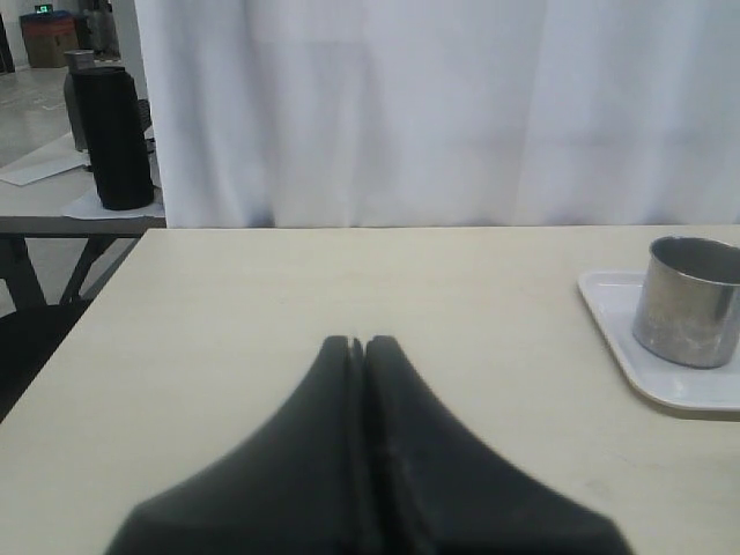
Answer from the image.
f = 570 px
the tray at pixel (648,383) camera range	43.9 centimeters
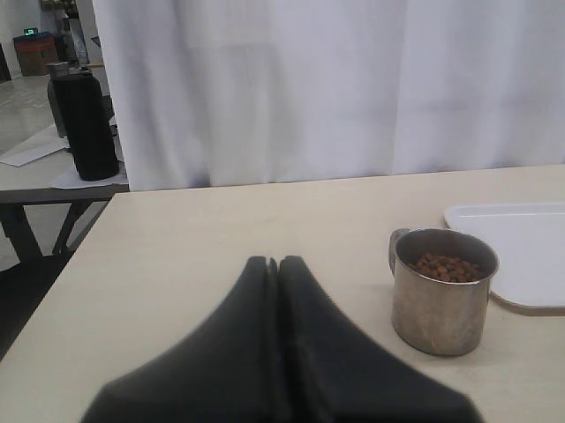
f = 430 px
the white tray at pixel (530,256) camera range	48.6 centimeters
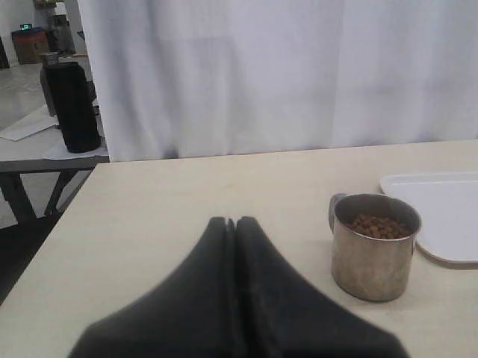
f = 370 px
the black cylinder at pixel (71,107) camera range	74.4 centimeters
